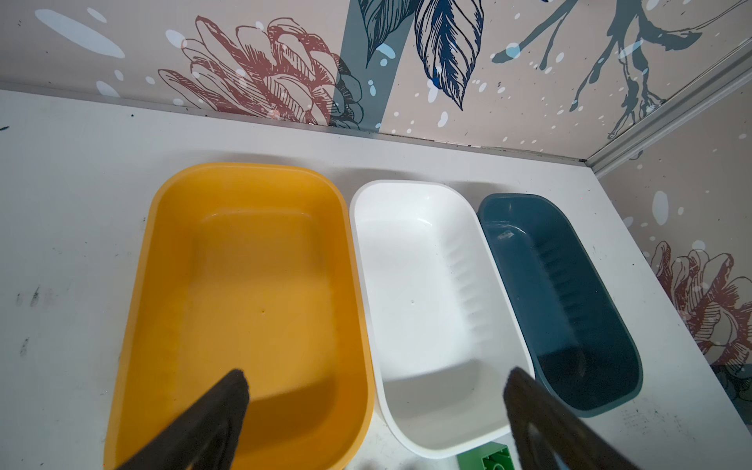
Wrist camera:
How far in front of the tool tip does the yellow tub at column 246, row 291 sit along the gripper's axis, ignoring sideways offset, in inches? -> 5.9
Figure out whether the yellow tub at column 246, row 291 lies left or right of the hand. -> left
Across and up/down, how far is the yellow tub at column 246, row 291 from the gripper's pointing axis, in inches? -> 4.9 to the left and 3.2 down
